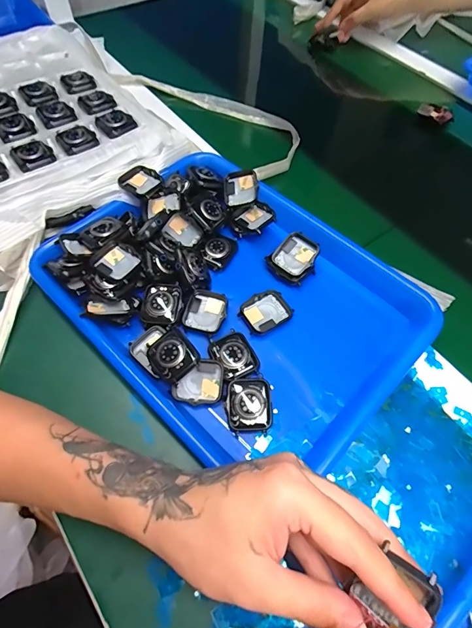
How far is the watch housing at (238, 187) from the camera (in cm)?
42.3
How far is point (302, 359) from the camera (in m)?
0.33
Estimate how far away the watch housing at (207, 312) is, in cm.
35.8
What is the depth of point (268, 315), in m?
0.35
